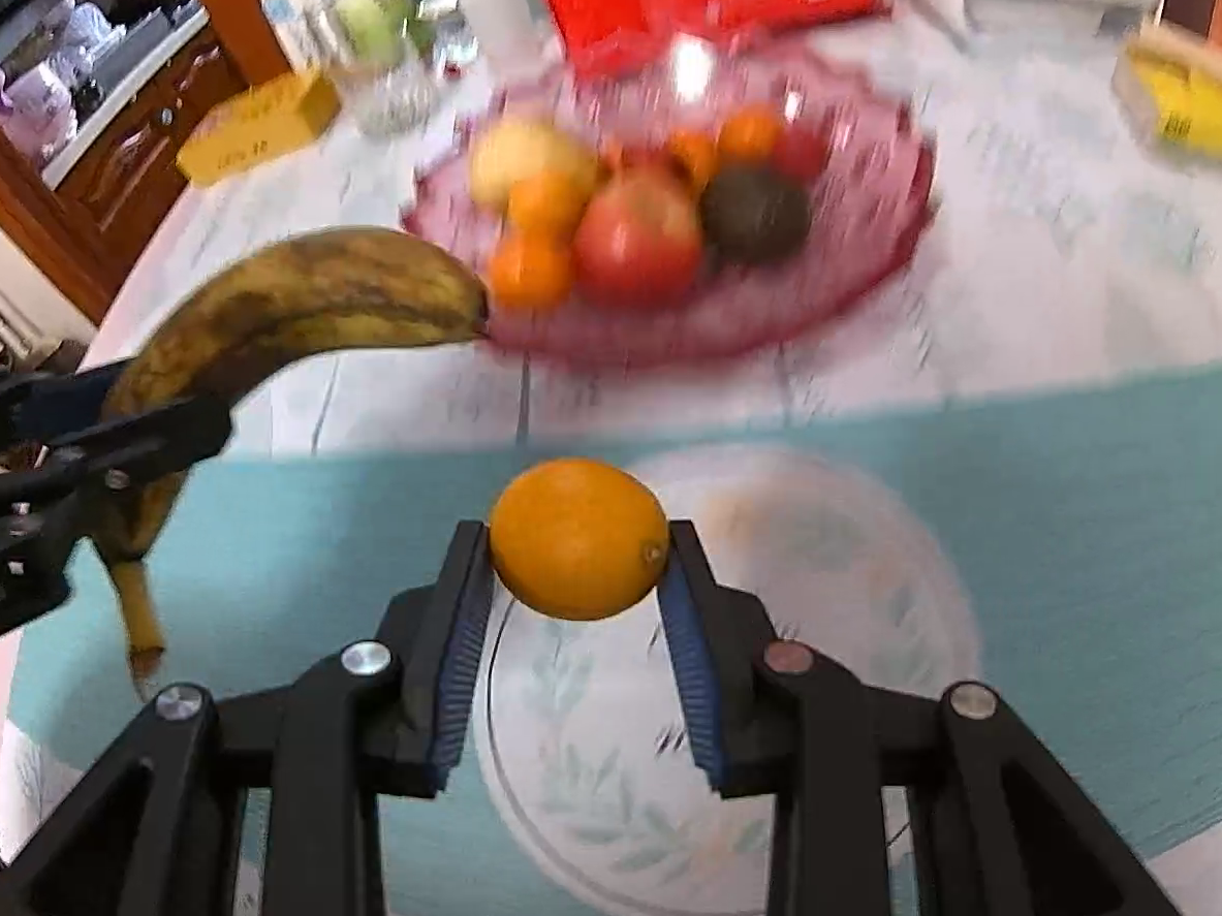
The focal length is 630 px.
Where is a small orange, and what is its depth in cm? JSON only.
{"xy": [580, 536], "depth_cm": 10.5}
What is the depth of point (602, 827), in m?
0.197
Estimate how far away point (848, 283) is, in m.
0.237
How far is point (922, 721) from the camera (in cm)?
6.7
